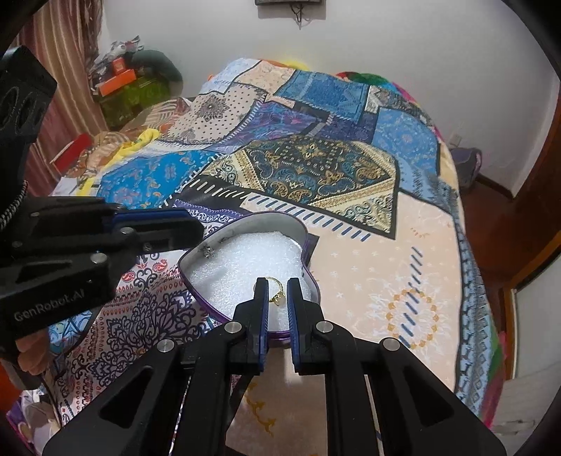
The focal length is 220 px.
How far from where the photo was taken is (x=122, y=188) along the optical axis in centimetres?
27.5

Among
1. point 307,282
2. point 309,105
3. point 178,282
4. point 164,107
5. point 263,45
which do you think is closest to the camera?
point 307,282

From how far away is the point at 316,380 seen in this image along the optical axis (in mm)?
117

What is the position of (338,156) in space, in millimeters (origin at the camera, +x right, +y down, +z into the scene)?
(83, -97, 258)

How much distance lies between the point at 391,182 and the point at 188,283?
0.25 m

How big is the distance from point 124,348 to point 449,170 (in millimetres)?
731

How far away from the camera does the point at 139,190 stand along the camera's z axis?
0.26 m

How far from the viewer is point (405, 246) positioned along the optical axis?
0.612 feet

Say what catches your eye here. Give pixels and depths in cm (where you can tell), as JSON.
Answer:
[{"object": "gold ring", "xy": [278, 297]}, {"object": "heart-shaped purple tin", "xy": [314, 284], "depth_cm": 13.5}, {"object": "silvery earring", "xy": [209, 251], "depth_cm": 16.0}, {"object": "patchwork bedspread", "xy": [316, 168], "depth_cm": 24.9}]

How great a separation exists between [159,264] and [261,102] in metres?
0.51

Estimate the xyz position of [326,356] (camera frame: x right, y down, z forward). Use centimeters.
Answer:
(1.9, 4.3, 6.5)

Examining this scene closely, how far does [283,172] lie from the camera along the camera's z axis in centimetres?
24.7

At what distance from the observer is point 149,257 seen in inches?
7.65

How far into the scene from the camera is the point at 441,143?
445 mm

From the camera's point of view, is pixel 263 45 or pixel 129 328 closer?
pixel 129 328

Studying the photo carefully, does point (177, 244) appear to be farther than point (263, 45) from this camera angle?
No

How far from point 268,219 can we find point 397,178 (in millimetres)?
183

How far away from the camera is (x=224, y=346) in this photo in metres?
0.07
